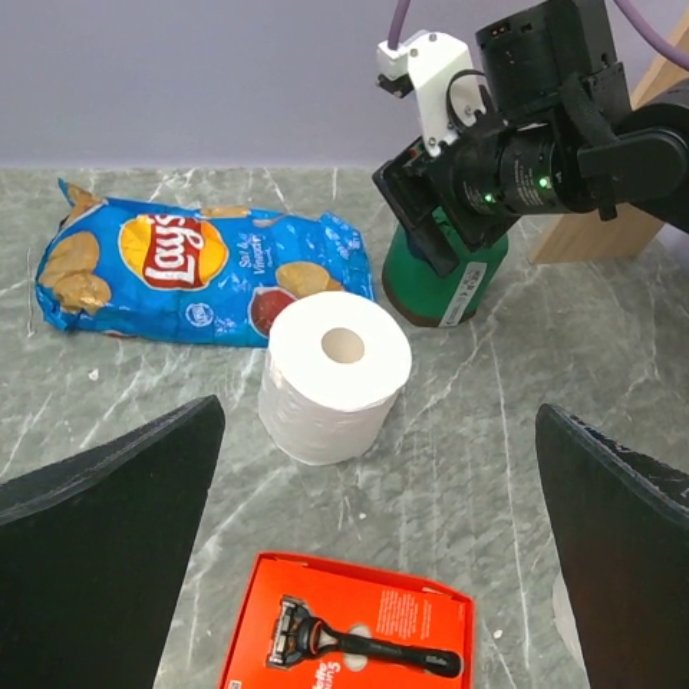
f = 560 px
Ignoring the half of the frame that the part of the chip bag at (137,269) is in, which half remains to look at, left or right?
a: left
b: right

b

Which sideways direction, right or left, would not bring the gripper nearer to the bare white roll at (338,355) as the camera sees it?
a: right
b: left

a

